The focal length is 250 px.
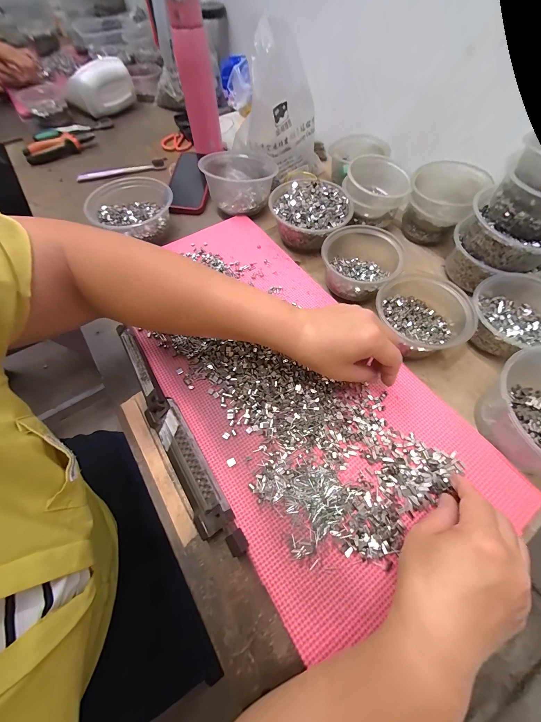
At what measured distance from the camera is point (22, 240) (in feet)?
0.614

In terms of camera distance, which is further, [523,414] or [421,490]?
[523,414]

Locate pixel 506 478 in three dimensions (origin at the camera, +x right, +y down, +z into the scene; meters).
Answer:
(0.248, 0.123, 0.265)

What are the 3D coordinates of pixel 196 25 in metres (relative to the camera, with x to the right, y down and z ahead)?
(-0.129, -0.578, 0.437)

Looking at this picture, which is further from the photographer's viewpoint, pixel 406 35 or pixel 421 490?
pixel 406 35

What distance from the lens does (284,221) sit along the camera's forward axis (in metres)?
0.398

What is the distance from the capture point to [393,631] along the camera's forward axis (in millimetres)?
172

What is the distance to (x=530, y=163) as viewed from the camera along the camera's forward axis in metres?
0.291

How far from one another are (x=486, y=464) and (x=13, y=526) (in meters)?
0.430

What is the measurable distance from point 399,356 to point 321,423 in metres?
0.110

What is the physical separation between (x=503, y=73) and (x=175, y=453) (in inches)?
29.79

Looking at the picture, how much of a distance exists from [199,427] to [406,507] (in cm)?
23.1

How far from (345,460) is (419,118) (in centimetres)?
63.7

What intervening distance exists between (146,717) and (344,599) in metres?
0.324

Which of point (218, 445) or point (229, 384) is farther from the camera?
point (229, 384)

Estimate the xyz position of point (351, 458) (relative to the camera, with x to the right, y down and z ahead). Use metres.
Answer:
(0.088, 0.106, 0.275)

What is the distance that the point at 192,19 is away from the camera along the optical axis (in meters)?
0.421

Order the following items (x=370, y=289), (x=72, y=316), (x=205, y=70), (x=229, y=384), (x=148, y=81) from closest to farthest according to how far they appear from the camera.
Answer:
(x=72, y=316) < (x=229, y=384) < (x=370, y=289) < (x=205, y=70) < (x=148, y=81)

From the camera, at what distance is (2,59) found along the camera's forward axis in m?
0.692

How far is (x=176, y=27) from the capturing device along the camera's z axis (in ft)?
1.349

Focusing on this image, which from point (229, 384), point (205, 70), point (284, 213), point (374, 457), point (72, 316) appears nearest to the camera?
point (72, 316)

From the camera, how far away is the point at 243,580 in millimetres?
239

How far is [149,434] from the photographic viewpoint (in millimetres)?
300
